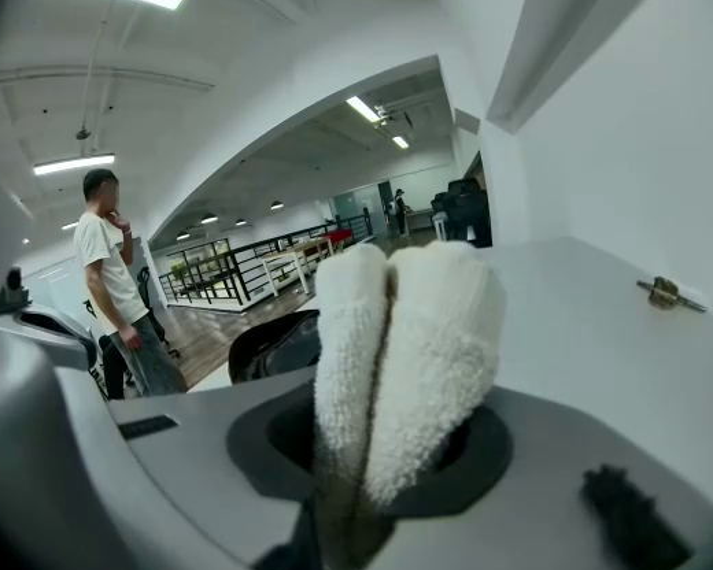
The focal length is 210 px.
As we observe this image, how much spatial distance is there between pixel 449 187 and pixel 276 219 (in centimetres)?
407.4

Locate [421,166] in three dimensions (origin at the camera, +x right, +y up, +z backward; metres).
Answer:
(1.658, 3.063, -4.640)

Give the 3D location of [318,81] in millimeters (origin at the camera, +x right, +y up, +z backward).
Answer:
(-394, 1836, -1367)

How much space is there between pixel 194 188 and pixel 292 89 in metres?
2.38

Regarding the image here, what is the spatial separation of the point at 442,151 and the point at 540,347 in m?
5.67

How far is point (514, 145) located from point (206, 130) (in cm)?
374.5

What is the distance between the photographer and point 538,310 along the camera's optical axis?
12.16 inches

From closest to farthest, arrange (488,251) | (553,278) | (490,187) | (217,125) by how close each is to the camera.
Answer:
(553,278) < (488,251) < (490,187) < (217,125)

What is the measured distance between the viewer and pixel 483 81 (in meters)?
0.71

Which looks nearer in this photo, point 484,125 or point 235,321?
point 484,125

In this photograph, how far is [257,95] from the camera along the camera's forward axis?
168.0 cm

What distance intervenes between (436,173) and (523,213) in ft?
14.41

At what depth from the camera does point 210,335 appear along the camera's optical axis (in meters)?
2.65

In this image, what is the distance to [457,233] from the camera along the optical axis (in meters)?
2.10

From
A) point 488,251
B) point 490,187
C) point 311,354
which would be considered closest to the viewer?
point 311,354

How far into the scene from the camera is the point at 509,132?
0.91 metres

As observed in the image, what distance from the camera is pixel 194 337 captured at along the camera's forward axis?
8.752ft

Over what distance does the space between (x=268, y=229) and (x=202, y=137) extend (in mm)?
2558

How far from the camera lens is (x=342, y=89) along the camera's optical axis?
1324 millimetres

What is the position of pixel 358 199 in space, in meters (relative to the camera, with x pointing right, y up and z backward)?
(0.030, 2.161, -4.934)

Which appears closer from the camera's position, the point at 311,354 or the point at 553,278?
the point at 311,354

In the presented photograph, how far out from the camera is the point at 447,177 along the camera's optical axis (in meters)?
4.53

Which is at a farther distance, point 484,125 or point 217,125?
point 217,125
